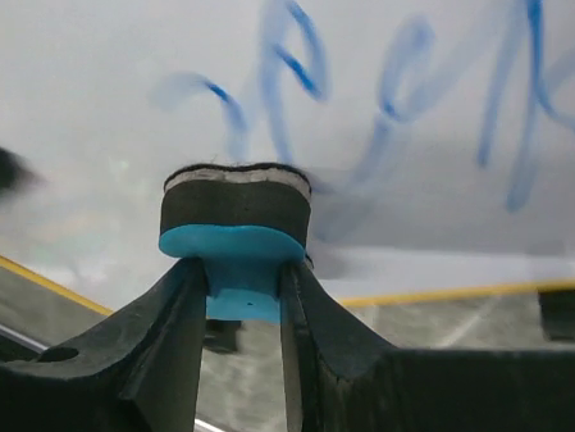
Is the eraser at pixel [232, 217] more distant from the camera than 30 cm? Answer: no
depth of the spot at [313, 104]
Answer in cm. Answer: Maybe 10.5 cm.
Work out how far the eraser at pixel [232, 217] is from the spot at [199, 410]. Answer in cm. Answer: That's roughly 26.9 cm.
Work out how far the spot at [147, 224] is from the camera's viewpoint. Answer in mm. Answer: Close to 154 mm.
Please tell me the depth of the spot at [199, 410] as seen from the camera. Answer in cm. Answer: I'd estimate 34.7 cm.
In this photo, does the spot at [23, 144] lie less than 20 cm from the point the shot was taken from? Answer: yes
